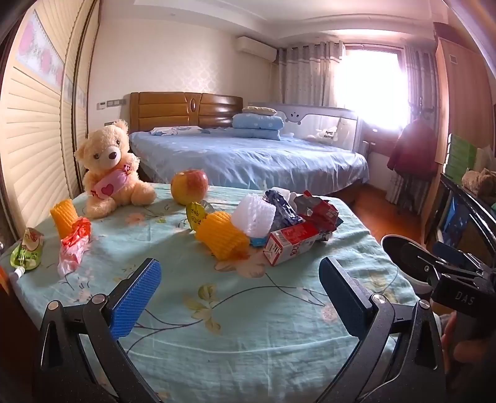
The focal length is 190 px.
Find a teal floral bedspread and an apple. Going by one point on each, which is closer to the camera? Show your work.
Teal floral bedspread: pixel (243, 330), depth ≈ 17.7 cm
Apple: pixel (188, 185), depth ≈ 42.4 cm
Compare the depths: 17.7 < 42.4
Closer: teal floral bedspread
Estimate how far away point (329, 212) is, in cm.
30.3
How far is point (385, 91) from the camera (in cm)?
169.2
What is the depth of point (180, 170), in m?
0.690
